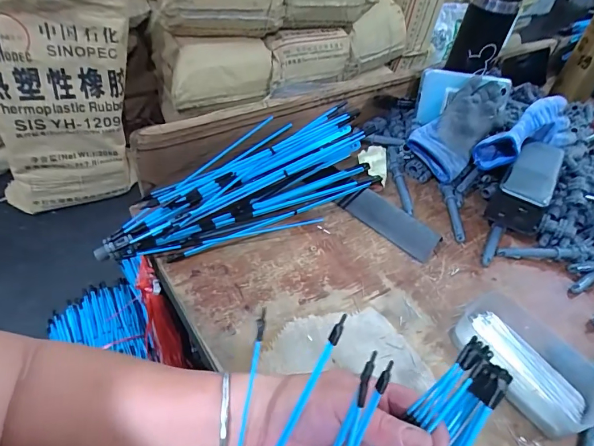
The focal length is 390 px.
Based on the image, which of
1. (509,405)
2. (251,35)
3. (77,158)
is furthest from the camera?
(251,35)

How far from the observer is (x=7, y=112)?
127.3 centimetres

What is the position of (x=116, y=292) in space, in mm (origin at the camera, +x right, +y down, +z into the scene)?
(-439, 169, 950)

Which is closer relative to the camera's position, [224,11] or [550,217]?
[550,217]

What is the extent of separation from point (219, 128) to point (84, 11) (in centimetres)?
110.7

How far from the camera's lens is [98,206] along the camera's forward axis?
1.660 metres

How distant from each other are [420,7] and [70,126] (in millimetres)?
1748

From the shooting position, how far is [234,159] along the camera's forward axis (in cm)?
41.5

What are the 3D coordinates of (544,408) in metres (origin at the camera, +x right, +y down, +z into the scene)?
(0.200, 0.150, 0.316)

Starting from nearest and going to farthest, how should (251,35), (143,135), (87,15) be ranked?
(143,135), (87,15), (251,35)

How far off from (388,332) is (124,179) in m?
1.487

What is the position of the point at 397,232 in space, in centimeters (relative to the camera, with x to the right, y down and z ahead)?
(11.5, 1.1, 45.0)

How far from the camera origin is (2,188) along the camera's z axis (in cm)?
166.2

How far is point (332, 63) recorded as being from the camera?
174.9 cm

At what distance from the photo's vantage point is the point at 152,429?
10.37 inches

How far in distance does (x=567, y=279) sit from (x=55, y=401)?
509 mm

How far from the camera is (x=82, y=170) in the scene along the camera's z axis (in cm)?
149.7

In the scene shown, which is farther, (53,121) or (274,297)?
(53,121)

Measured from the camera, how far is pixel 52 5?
1.171 m

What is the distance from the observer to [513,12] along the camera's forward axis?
0.529 meters

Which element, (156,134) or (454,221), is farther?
(454,221)

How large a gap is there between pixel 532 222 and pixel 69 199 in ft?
5.382

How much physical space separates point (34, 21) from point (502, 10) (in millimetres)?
1339
